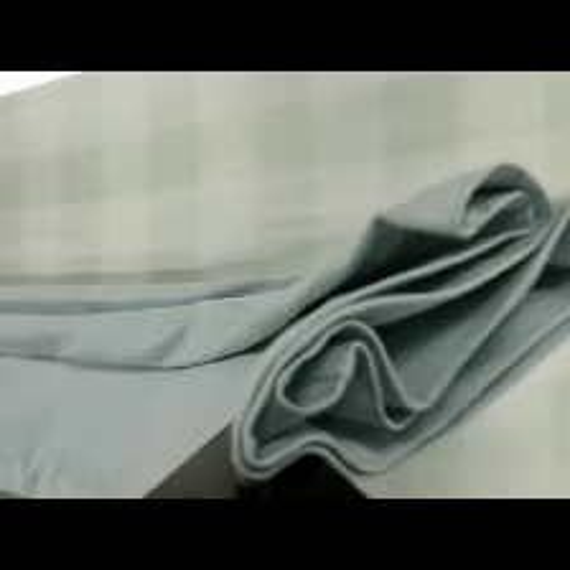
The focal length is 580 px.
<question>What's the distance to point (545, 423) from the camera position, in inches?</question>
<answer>10.6 inches</answer>
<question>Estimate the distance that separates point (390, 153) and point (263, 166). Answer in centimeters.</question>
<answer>7.5 centimeters</answer>
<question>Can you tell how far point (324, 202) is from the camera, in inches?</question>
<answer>12.8 inches</answer>
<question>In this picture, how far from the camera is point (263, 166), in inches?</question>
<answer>13.5 inches</answer>
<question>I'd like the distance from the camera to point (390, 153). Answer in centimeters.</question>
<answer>30.8 centimeters</answer>
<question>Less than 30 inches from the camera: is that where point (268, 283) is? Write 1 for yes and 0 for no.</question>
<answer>1</answer>
